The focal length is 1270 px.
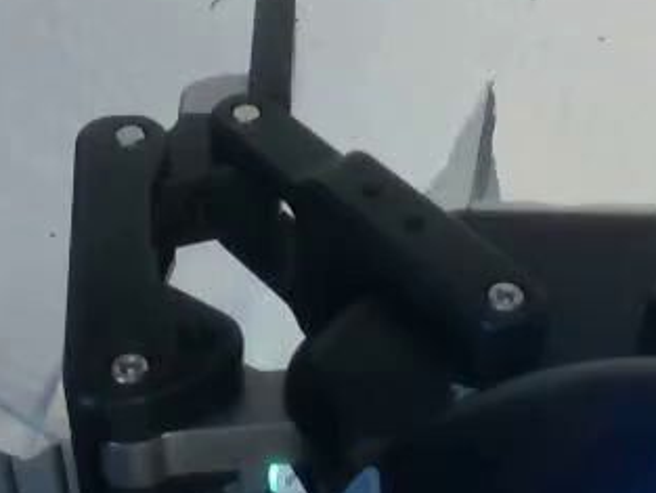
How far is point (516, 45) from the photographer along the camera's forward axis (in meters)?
0.671

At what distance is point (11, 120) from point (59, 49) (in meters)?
0.065

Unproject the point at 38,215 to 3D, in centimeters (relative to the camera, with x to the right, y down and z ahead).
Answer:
(-17.9, -2.0, 79.2)

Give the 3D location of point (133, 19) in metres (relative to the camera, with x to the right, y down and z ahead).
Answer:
(-0.103, -0.120, 0.673)

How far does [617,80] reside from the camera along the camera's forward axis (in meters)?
0.685

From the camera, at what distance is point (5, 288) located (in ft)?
2.776

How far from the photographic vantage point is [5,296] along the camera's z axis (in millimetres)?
854

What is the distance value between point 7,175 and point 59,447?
11.72 inches

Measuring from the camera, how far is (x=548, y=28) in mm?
661

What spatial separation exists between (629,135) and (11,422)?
0.513 meters

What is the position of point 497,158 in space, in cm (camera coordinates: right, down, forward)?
(9.8, -5.1, 73.0)

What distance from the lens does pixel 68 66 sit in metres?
0.699

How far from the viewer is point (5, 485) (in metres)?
1.037

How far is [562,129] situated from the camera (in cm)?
71.4

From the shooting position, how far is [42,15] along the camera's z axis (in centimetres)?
67.4
